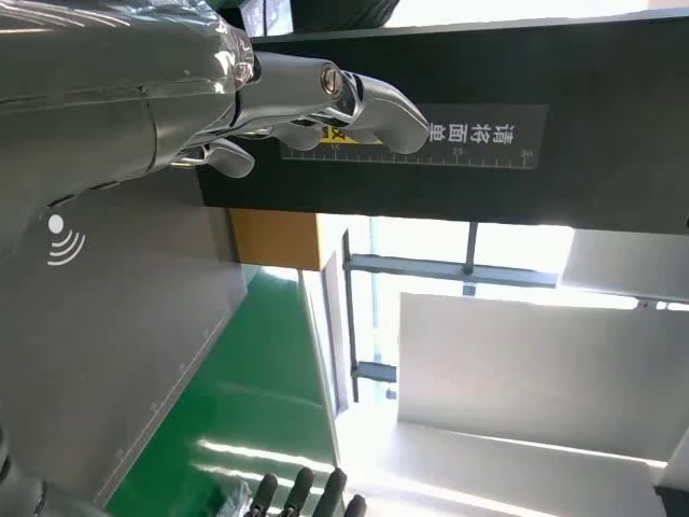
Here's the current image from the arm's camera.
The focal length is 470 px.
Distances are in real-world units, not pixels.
The Euclidean distance from the spot at (574, 123) to the spot at (609, 66) measures 39mm.
The distance separating the spot at (390, 43) and the spot at (592, 30) is roughly 127mm.
The camera sees the spot at (582, 101) at a depth of 320mm.
The spot at (390, 43) sits 333mm from the camera.
The spot at (596, 55) lies at roughly 307mm from the camera.
The spot at (596, 55) lies at a distance from the spot at (582, 101) of about 29mm.
The depth at the spot at (609, 66) is 308mm.
Relative to the camera, the spot at (645, 26) sits at a depth of 295mm.
